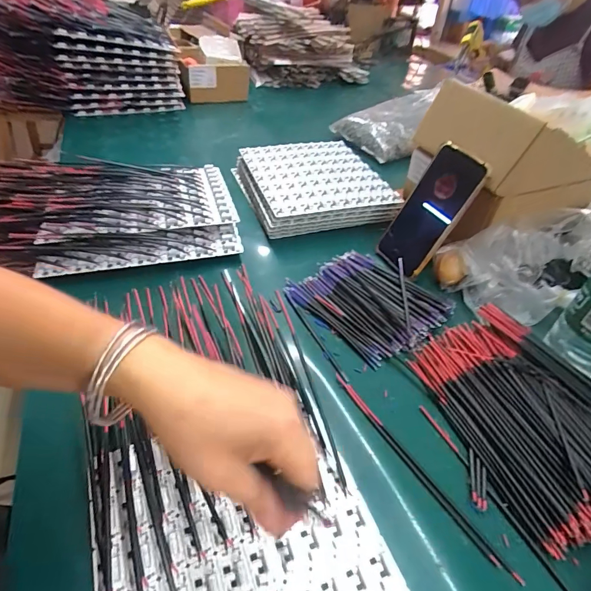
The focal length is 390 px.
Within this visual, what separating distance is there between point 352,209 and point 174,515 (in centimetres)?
42.8

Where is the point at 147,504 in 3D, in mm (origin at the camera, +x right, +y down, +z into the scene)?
(-115, 161, 304)

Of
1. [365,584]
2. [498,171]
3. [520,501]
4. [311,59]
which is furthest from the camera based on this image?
[311,59]

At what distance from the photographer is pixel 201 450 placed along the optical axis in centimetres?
20.2

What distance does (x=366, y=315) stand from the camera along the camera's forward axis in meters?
0.456

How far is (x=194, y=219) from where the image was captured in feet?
1.669

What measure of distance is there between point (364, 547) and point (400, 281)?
0.297 meters

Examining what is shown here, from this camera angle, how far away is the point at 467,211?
0.471m

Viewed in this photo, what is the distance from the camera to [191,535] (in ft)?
0.956

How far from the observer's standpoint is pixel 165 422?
0.204m

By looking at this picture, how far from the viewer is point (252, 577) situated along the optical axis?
27.5cm

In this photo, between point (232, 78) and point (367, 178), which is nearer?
point (367, 178)

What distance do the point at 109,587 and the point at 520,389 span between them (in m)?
0.371

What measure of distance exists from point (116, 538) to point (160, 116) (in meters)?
0.891

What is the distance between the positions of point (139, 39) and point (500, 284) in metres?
0.824

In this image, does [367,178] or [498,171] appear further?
[367,178]

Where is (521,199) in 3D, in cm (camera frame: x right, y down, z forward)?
(27.3, -11.6, 47.4)

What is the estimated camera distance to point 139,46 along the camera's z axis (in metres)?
0.806

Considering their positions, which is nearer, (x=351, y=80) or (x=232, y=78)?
(x=232, y=78)

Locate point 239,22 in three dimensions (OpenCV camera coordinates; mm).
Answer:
(-155, -761, 1094)

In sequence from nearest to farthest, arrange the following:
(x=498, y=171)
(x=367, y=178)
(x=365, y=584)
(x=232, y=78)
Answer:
(x=365, y=584) → (x=498, y=171) → (x=367, y=178) → (x=232, y=78)

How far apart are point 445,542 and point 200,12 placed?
4.527 ft

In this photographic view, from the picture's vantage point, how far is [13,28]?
0.731 metres
